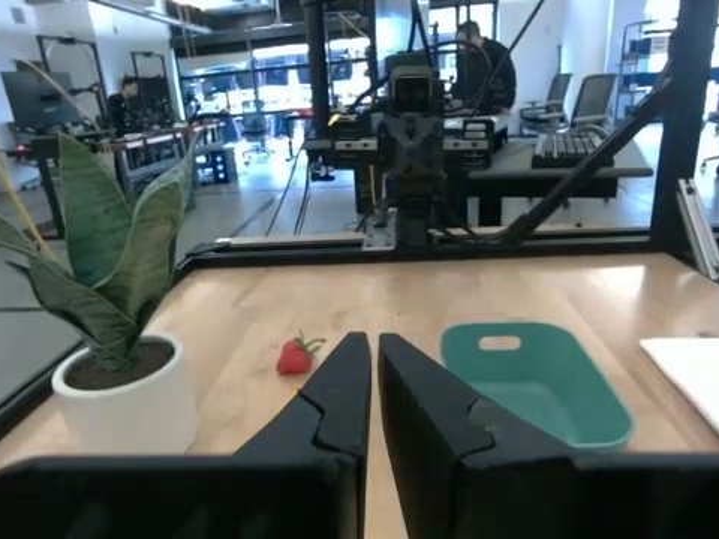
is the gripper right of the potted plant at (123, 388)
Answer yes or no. yes
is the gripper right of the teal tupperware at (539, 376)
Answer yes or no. no
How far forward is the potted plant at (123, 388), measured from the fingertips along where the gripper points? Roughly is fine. Approx. 19 cm.
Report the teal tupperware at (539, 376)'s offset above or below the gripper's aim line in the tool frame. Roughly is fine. Shift 16 cm down.
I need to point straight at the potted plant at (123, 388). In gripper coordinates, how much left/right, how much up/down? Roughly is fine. It's 15 cm left and 13 cm down.
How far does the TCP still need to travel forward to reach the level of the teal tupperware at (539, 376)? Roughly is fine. Close to 25 cm.
